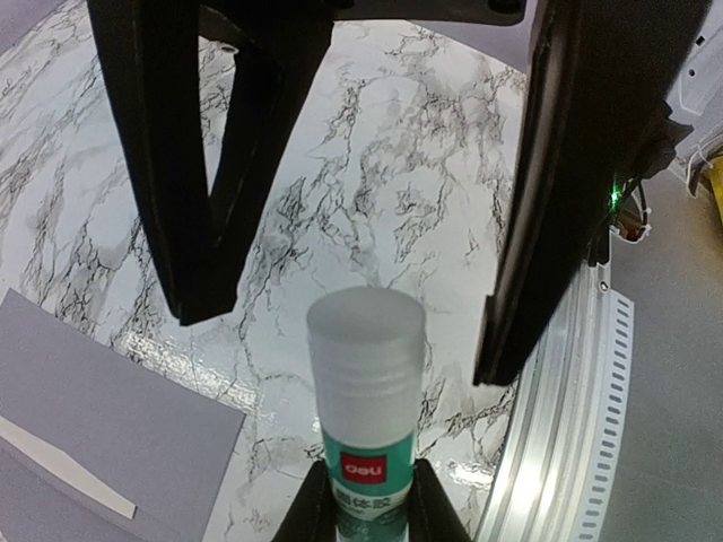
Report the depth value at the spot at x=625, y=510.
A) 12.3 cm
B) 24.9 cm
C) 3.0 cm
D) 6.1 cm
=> B) 24.9 cm
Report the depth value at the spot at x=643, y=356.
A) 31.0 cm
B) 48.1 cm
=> A) 31.0 cm
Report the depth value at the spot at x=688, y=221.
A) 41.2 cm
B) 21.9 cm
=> A) 41.2 cm
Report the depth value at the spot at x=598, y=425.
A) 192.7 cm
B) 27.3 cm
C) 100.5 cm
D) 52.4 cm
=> B) 27.3 cm
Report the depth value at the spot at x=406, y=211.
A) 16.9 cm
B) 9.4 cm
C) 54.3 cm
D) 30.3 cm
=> D) 30.3 cm
